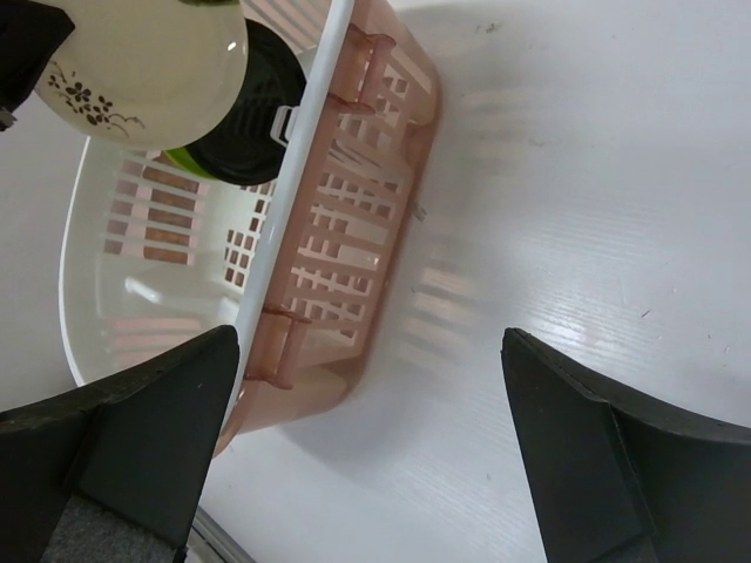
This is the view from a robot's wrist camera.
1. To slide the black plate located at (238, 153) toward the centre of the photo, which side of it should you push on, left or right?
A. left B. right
A.
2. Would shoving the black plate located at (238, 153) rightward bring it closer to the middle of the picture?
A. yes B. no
A.
